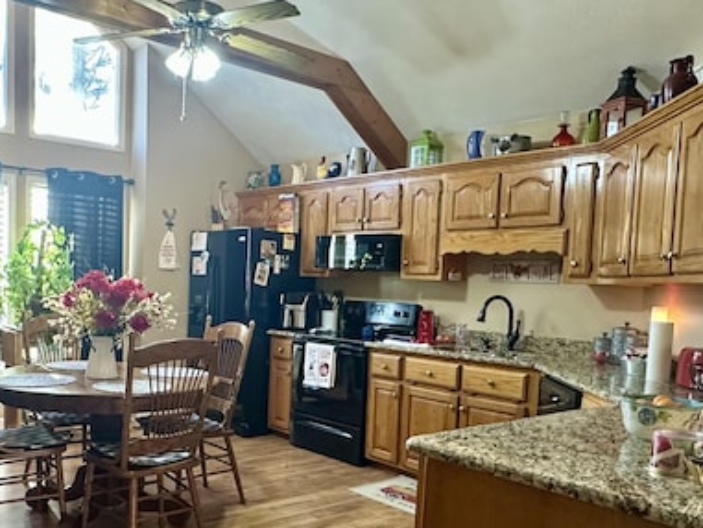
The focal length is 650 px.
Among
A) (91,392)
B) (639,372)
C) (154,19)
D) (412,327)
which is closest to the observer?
(91,392)

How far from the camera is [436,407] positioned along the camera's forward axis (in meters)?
4.22

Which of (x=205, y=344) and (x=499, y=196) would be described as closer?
(x=205, y=344)

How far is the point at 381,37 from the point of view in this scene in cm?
443

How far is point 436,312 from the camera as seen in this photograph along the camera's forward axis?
504 centimetres

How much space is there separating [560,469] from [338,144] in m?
4.50

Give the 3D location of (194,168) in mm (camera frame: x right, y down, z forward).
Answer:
(-1457, -870, 5946)

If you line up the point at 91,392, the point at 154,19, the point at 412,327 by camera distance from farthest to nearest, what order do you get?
the point at 412,327 > the point at 154,19 > the point at 91,392

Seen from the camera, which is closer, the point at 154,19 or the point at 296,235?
the point at 154,19

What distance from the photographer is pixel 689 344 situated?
136 inches

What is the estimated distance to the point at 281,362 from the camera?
5369mm

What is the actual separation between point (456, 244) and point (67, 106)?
11.2 ft

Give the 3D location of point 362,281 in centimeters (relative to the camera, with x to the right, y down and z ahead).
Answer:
(8, 16, 559)

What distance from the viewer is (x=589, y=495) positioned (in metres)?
1.32

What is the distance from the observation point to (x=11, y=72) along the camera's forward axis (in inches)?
196

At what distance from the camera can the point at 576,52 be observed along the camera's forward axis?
3.91m

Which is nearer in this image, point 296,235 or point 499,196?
point 499,196

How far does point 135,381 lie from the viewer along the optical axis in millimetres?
3011

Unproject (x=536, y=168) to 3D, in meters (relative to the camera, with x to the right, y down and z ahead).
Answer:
(1.10, -0.56, 4.24)

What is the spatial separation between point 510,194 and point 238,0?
7.65 ft

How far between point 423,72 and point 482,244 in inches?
47.9

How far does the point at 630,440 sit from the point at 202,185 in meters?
4.87

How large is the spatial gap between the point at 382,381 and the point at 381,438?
40 cm
